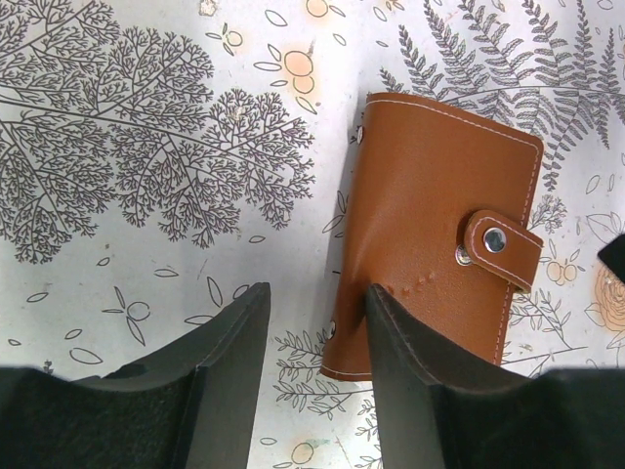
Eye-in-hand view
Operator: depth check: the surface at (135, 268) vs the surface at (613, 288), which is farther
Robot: The surface at (613, 288)
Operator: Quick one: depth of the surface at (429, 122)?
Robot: Around 6.0 inches
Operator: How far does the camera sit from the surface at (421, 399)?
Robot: Around 2.6 inches
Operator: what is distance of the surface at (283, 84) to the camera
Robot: Around 6.1 inches
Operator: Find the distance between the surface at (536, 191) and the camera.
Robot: Around 7.6 inches
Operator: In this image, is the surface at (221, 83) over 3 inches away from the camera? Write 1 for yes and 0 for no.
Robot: 1
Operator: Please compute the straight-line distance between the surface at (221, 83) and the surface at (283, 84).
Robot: Around 0.9 inches
